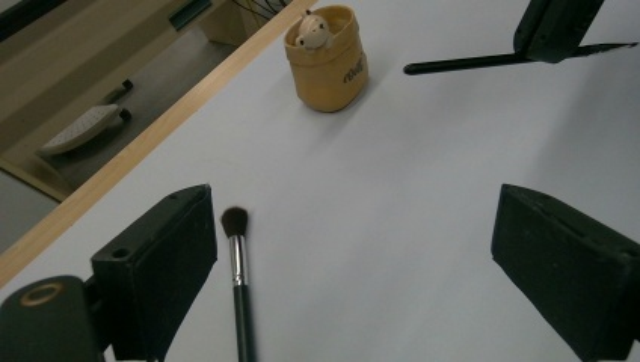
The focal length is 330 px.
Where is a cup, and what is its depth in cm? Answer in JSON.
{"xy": [328, 61], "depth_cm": 31.0}
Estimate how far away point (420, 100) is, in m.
0.329
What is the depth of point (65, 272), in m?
0.335
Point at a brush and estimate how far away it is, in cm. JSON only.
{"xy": [237, 278], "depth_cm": 25.8}
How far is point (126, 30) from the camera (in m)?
1.255
